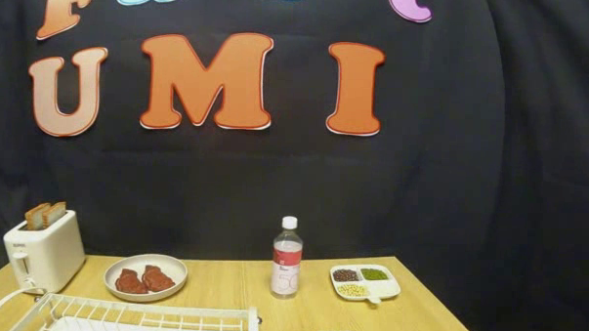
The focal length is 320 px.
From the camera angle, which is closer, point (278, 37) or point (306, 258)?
point (278, 37)

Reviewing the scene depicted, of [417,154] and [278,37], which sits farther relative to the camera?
[417,154]

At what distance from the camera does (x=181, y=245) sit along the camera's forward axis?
82.7cm

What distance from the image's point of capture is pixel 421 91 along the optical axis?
88.1cm

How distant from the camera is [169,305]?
20.73 inches

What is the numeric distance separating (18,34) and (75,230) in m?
0.78

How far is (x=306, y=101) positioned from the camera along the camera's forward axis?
0.83 meters

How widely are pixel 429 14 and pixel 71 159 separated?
120.9cm

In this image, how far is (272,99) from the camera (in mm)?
820

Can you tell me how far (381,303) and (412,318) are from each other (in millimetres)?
80

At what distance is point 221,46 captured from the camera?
0.78m

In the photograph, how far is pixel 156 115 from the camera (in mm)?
779

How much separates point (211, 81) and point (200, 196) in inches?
13.91

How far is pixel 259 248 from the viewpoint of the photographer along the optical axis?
85.8cm

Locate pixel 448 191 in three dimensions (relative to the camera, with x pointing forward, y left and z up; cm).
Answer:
(91.4, -48.3, -7.2)

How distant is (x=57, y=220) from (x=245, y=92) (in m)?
0.58

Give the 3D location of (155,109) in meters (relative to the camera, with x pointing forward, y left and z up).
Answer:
(0.776, 0.354, 0.180)

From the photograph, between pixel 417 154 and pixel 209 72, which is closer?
pixel 209 72

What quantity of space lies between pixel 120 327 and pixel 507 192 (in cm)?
109.2

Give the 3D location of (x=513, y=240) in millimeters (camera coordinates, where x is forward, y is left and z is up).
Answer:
(791, -689, -217)

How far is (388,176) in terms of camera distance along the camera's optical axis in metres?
0.89
